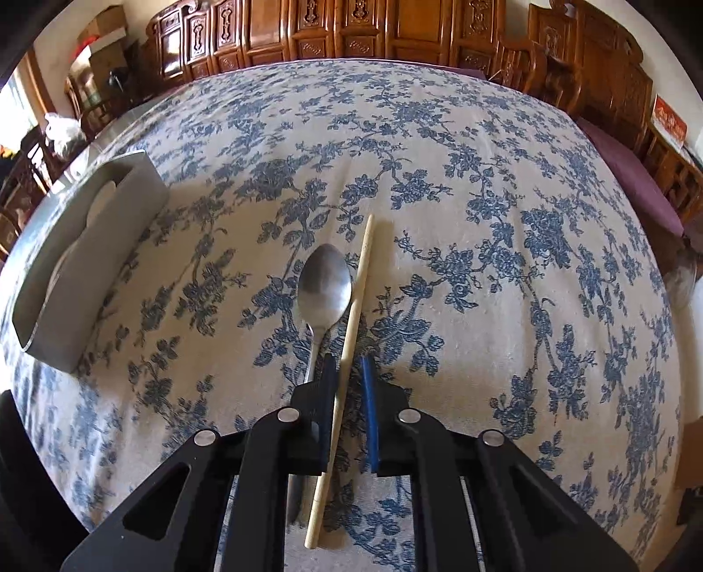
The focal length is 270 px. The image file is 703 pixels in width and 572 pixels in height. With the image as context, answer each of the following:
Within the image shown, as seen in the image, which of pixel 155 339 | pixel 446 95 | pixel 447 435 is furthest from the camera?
pixel 446 95

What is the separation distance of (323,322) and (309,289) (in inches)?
0.77

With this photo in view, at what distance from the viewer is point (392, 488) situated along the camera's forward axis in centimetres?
10.2

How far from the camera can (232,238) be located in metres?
0.176

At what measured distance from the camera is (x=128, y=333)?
0.473 ft

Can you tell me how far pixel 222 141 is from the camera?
0.255m

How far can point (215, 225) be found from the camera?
0.184 m

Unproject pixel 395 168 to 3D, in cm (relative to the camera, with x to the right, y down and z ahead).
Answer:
(3.8, -10.6, 20.4)

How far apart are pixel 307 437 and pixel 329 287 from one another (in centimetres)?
8.5

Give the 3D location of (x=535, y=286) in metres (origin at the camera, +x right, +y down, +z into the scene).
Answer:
(0.122, -0.007, 0.148)

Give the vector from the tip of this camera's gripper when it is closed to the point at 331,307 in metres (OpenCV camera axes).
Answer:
(-0.011, -0.031, 0.013)

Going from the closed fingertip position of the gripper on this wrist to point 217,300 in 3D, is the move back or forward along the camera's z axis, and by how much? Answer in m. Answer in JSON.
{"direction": "forward", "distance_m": 0.023}

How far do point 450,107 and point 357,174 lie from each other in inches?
8.43

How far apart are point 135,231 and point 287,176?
147 mm

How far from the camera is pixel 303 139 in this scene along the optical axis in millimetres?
236

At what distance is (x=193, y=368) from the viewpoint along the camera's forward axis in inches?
5.22

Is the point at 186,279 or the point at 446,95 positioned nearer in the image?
the point at 186,279

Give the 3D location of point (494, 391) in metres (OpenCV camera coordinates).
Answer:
(0.075, 0.049, 0.120)

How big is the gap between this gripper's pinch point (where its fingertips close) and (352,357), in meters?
0.007

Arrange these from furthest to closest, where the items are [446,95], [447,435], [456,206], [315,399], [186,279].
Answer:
[446,95], [456,206], [186,279], [315,399], [447,435]

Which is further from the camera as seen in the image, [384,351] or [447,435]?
[384,351]

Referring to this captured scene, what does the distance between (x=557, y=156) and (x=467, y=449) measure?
0.356 metres

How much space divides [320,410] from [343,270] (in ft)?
0.266

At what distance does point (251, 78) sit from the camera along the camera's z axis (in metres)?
0.400

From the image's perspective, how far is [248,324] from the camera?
145 millimetres

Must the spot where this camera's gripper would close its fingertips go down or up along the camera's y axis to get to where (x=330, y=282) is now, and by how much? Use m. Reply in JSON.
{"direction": "up", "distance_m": 0.044}

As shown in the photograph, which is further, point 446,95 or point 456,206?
point 446,95
